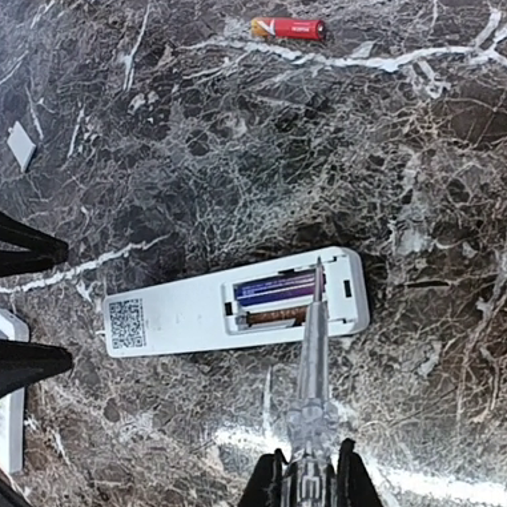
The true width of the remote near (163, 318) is 3.5 cm.
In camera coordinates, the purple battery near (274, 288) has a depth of 19.1 cm.
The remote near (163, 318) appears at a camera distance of 21.6 cm.
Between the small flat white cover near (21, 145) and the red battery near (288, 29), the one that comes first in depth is the red battery.
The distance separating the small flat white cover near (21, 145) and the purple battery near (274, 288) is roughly 30.7 cm.
